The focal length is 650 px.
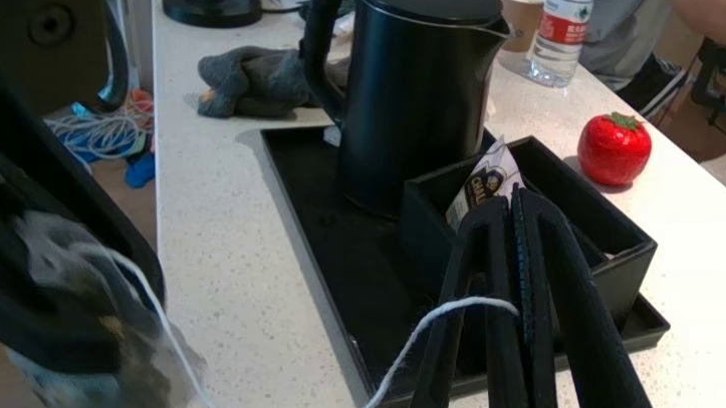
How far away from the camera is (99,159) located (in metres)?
2.165

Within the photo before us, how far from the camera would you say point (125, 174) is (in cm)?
207.0

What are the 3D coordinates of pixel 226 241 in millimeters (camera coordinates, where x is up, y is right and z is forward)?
(-31, -109, 550)

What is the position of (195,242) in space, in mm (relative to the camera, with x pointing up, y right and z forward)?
(-31, -132, 547)

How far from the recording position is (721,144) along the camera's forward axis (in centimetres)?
140.7

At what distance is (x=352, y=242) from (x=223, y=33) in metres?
0.498

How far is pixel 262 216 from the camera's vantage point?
0.584 metres

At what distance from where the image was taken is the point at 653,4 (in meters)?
1.286

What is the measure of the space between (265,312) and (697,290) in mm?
367

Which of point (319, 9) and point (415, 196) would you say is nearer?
point (415, 196)

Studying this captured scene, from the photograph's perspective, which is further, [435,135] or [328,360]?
[435,135]

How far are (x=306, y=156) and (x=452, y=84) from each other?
0.649ft

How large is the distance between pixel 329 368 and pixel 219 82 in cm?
38.4

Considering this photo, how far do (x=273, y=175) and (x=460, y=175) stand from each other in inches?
7.50

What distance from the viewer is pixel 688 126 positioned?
1.370m

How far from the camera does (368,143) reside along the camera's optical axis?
0.570m

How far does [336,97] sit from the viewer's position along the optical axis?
2.118ft

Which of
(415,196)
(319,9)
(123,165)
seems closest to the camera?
(415,196)

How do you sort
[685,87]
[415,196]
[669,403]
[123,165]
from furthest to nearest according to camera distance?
[123,165]
[685,87]
[415,196]
[669,403]

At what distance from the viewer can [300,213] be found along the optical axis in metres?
0.586

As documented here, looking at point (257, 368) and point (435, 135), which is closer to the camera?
point (257, 368)

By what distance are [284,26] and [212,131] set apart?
339mm

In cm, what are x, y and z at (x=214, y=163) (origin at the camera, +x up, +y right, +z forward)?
(3.8, -13.9, 65.2)
